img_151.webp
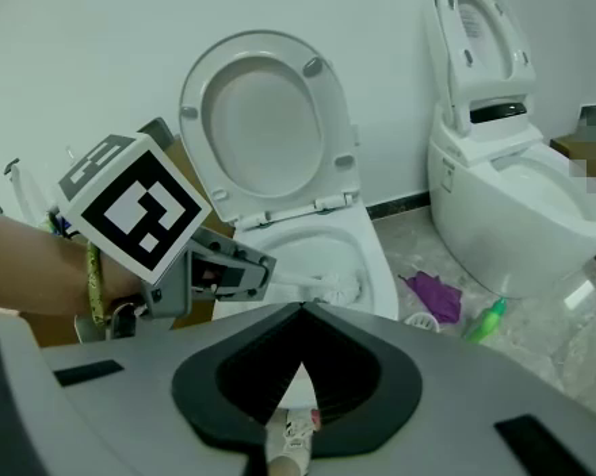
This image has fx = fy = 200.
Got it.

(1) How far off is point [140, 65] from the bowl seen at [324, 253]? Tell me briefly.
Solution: Roughly 0.870 meters.
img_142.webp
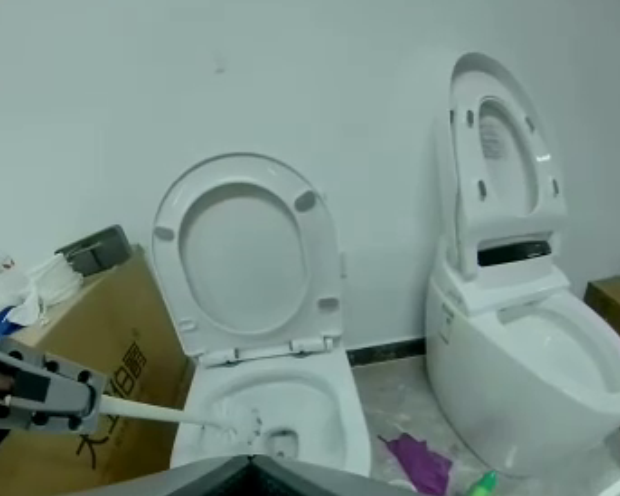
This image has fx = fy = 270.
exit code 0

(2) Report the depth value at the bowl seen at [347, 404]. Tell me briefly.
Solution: Estimated at 0.442 meters.
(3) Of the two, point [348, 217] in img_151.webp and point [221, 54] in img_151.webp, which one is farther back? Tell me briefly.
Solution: point [348, 217] in img_151.webp
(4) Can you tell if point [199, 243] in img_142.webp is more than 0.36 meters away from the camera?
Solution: yes
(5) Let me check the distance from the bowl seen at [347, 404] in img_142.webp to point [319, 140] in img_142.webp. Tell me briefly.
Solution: approx 0.655 meters
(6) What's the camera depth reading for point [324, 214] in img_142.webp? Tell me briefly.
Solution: Approximately 0.508 meters.
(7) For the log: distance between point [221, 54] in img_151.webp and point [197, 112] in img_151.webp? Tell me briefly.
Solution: About 0.127 meters.
